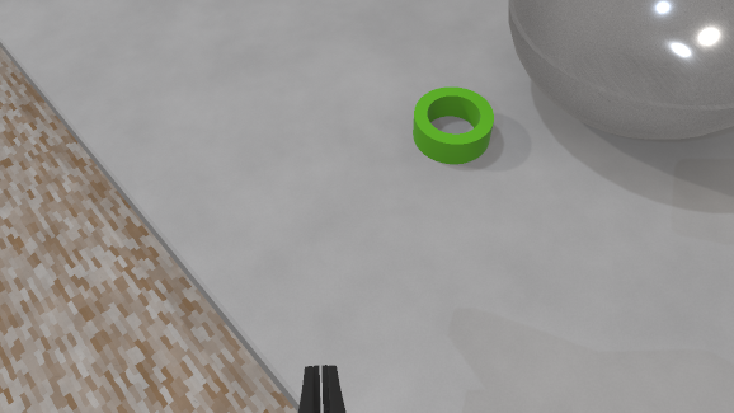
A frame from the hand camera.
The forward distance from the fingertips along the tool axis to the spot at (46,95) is 27.5 cm.
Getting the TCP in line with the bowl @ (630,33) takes 22.1 cm to the right and 10.6 cm up.
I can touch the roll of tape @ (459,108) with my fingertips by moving 9.2 cm to the right, 5.7 cm up and 21.5 cm forward.
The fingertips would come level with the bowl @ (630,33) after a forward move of 25.2 cm.
